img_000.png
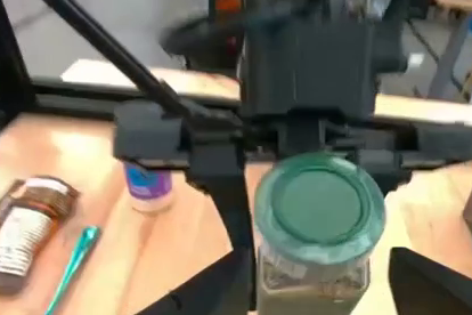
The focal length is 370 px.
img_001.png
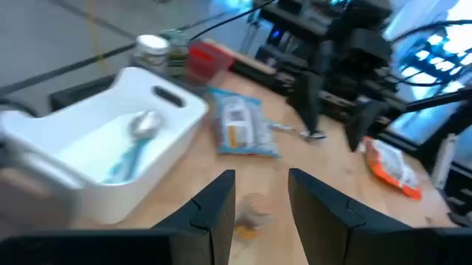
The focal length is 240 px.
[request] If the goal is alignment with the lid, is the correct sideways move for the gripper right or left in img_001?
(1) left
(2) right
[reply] 1
